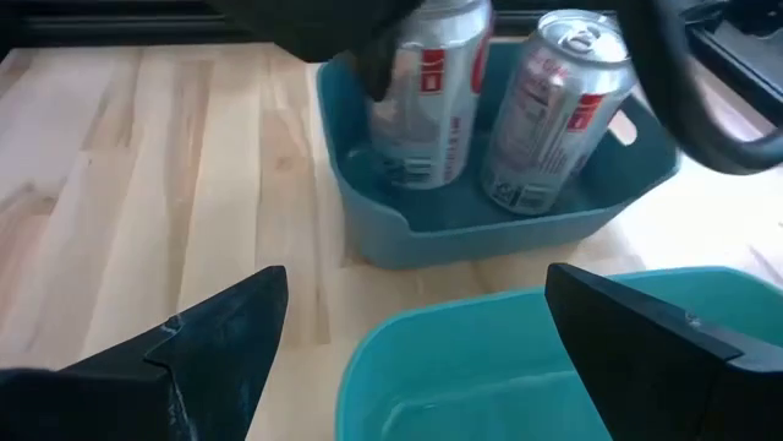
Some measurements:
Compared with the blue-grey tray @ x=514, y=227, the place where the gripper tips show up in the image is lower.
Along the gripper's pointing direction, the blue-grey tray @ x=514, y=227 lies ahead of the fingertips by 4.5 inches.
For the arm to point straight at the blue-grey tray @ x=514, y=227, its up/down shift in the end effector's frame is 1.1 inches down.
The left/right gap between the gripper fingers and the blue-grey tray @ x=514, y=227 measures 2.3 inches to the right.
